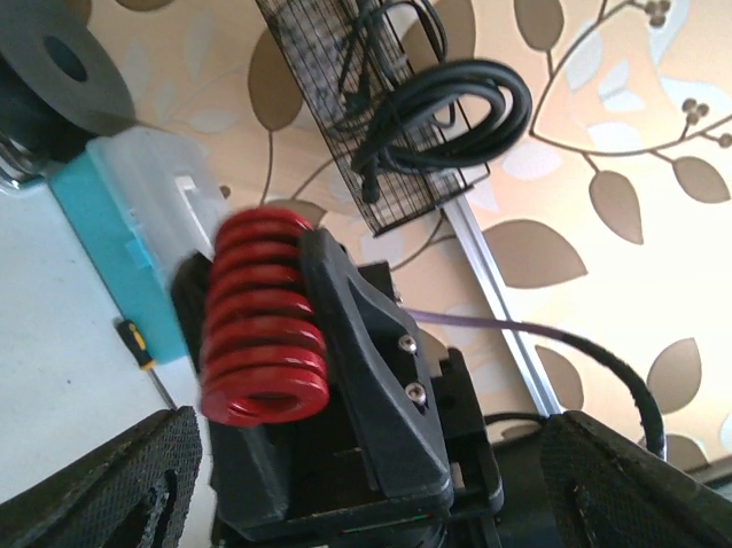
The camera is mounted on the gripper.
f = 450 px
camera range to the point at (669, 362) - 61 centimeters
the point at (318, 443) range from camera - 15 centimeters
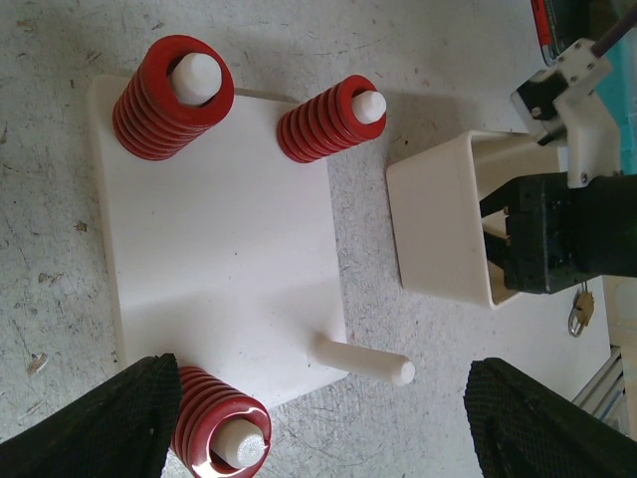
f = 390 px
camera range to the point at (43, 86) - 15 centimeters
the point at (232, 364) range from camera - 19 centimeters
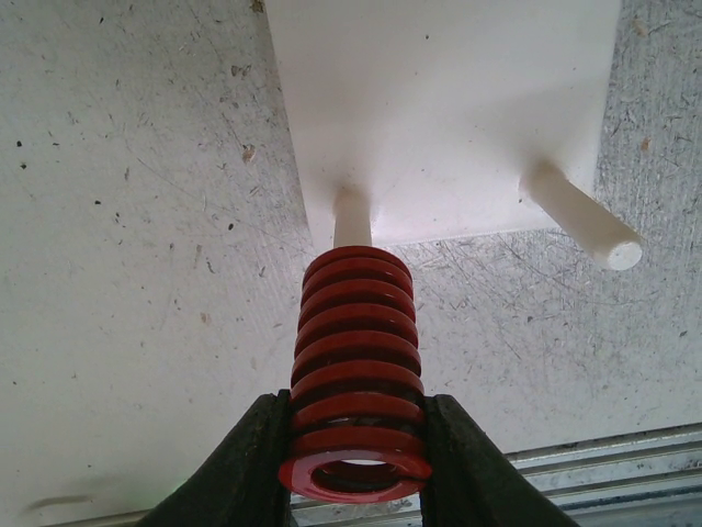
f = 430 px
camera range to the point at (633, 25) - 16 centimeters
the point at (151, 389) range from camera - 25 centimeters
